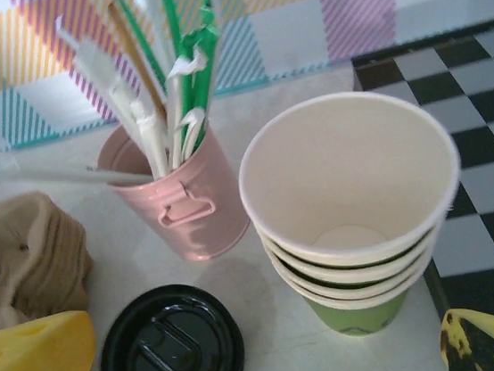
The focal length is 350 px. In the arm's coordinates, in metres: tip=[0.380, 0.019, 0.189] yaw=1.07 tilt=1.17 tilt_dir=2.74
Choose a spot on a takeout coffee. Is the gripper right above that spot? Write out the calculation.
Takeout coffee: pixel (171, 347)
Spot straight below the gripper: below the picture
Offset right in the picture ~ -0.099 m
Offset up in the picture ~ 0.044 m
Picture right, in the arm's axes = (cos(yaw), sin(yaw)) = (cos(1.07), sin(1.07)) = (0.480, 0.877)
Picture up, in the arm's axes = (-sin(yaw), cos(yaw)) = (-0.877, 0.480)
Move = offset right * picture right + offset up * picture up = -0.099 * (0.480, 0.877) + 0.044 * (-0.877, 0.480) = (-0.086, -0.066) m
New position = tip + move = (0.380, 0.019) + (-0.086, -0.066) = (0.294, -0.047) m
Length of the move = sqrt((-0.086)**2 + (-0.066)**2) = 0.108 m
Lined up (within 0.02 m)? 0.108 >= 0.02, so no
